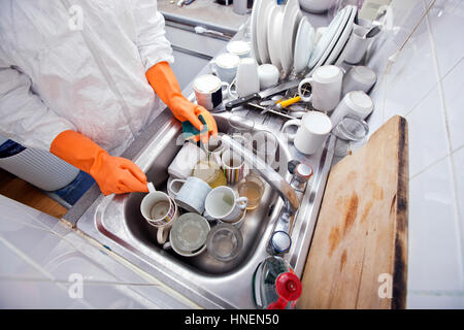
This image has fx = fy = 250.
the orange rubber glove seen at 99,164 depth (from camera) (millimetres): 636
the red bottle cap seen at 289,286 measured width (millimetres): 41
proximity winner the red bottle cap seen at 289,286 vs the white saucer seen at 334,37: red bottle cap
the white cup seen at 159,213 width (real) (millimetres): 81
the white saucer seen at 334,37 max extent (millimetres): 187
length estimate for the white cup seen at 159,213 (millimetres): 142
